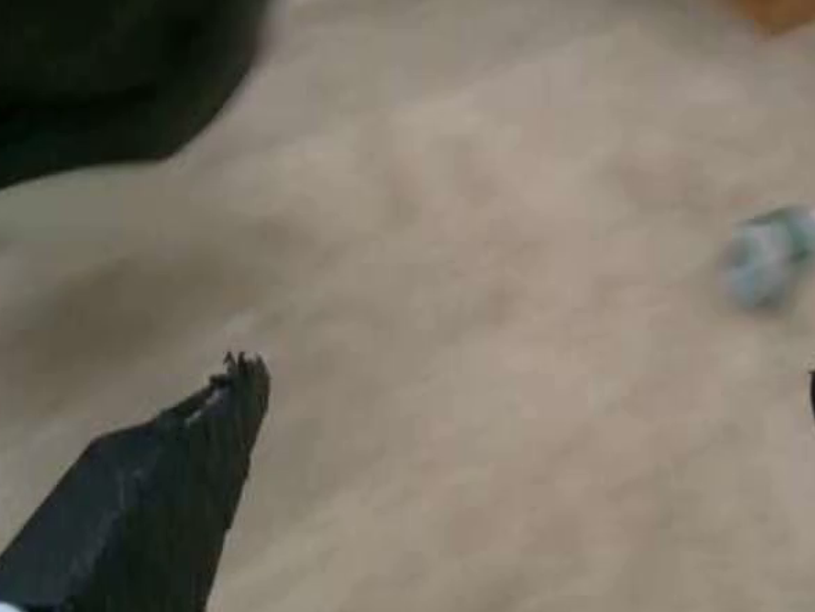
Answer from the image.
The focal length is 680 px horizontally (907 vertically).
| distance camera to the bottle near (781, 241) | 642 mm |
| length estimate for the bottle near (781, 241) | 117 mm |
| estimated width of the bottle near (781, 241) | 63 mm |
